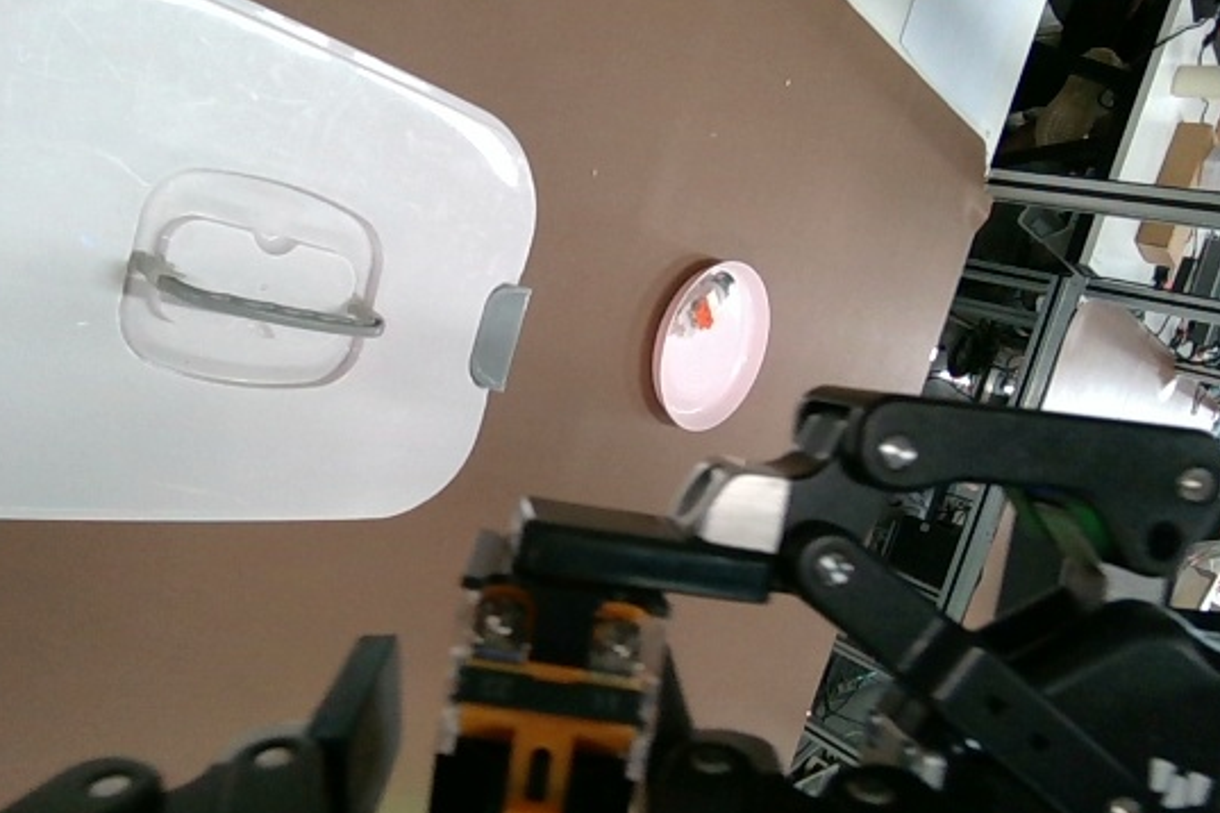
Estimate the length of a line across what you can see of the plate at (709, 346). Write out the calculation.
Physical span ≈ 18.4 cm
Edge pixels: (691, 430), (729, 262)
Span in the image = √((729 - 691)² + (430 - 262)²) = 172 px
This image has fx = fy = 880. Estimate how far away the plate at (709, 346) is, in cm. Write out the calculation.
Depth = focal length · physical span / span in the image = 880 · 18.4 / 172 = 94.1 cm
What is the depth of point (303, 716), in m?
0.699
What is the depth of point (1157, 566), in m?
0.138
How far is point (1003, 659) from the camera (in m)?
0.130
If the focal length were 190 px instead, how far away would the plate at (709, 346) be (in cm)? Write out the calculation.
Depth = focal length · physical span / span in the image = 190 · 18.4 / 172 = 20.3 cm
